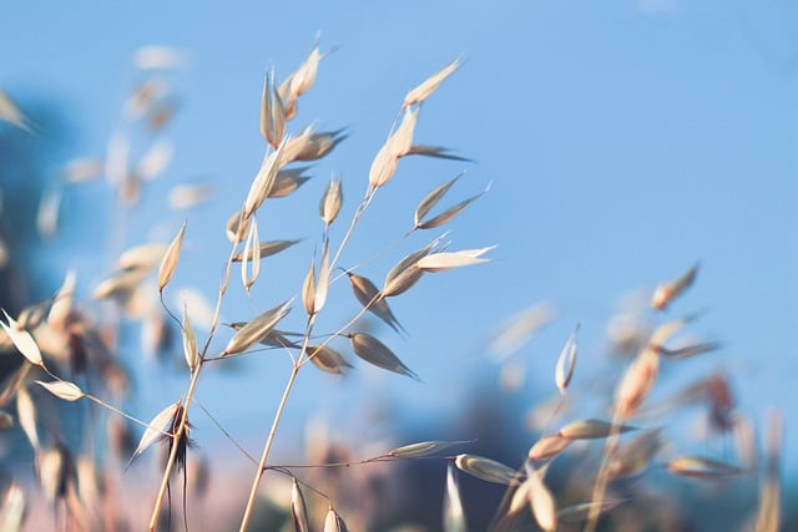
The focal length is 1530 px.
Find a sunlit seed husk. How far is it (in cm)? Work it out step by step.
Pixel: (424, 449)
Opposite edges: (388, 455), (470, 441)
Size in pixels = sqrt((470 - 388)**2 + (455 - 441)**2) = 83 px
Actual size ~ 2.4 cm
Depth = focal length * actual size / size in pixels = 1530 * 2.4 / 83 = 44.2 cm
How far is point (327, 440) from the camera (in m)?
0.579
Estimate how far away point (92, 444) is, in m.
0.557
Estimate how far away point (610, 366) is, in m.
0.567
